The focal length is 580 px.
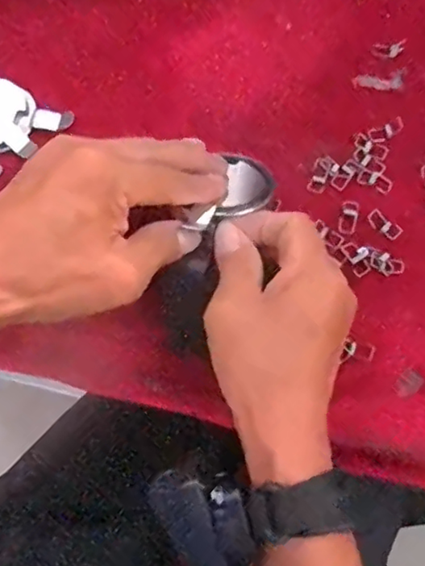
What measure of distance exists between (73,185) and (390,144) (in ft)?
0.741

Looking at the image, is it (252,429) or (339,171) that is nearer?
(252,429)

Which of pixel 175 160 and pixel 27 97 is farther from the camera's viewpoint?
pixel 27 97

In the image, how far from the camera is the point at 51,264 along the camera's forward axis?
0.279 meters

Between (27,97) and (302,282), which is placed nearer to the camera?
(302,282)

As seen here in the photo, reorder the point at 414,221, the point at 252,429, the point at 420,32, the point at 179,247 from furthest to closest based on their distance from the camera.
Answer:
1. the point at 420,32
2. the point at 414,221
3. the point at 179,247
4. the point at 252,429

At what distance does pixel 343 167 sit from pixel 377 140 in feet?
0.102

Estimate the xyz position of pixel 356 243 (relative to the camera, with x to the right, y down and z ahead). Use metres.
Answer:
(0.096, -0.026, 0.382)

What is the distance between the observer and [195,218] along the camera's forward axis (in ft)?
1.120

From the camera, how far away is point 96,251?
28.3cm

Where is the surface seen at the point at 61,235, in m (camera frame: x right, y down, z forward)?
(-0.070, -0.022, 0.278)

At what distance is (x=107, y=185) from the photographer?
0.951 feet

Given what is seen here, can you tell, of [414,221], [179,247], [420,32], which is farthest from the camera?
[420,32]

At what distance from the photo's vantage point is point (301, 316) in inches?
11.52

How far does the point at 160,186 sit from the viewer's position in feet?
1.037

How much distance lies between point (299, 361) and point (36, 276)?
0.132 meters

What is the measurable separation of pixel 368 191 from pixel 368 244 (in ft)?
0.124

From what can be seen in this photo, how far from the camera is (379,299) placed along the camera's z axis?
0.371 metres

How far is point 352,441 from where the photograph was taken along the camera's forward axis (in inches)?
13.95

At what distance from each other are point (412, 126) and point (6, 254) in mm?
281

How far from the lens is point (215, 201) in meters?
0.348

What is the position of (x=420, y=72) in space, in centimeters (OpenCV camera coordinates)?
(14.8, -14.8, 41.5)

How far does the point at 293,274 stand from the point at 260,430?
0.082 m
